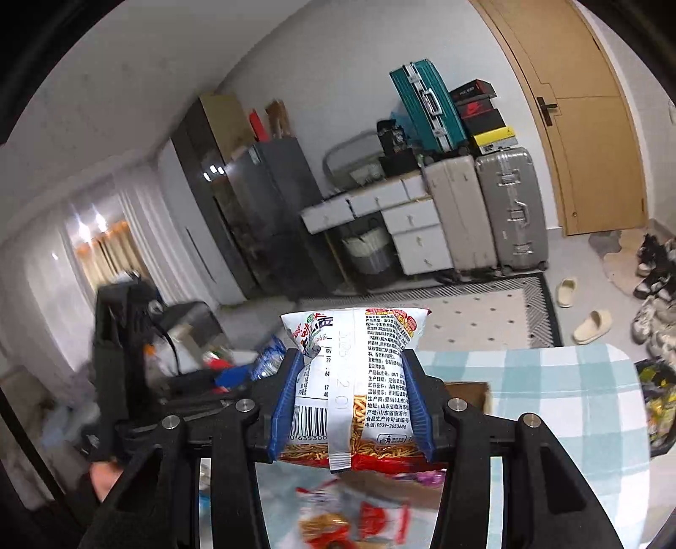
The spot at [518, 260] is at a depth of 1.54 meters.
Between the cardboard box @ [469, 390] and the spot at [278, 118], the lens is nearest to the cardboard box @ [469, 390].
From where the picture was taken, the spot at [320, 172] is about 2.47 meters away.
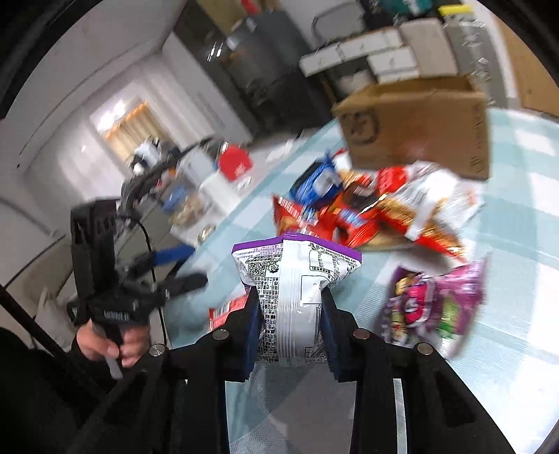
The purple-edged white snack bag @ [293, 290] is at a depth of 0.12 meters.
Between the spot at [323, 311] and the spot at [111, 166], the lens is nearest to the spot at [323, 311].
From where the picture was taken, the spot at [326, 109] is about 2.16 meters away.
